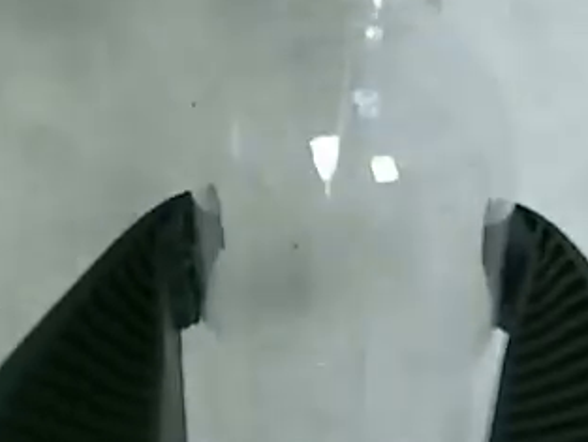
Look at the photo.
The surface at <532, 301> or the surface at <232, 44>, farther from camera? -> the surface at <232, 44>
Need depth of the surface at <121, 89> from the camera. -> 16.9 centimeters
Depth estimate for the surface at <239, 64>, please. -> 16.0 centimeters
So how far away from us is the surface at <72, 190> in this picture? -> 18.4 centimeters
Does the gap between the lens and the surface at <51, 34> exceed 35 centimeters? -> no
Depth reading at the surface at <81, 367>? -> 10.0 centimeters
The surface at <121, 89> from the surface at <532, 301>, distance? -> 9.5 centimeters
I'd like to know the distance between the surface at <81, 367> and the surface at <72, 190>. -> 8.9 centimeters
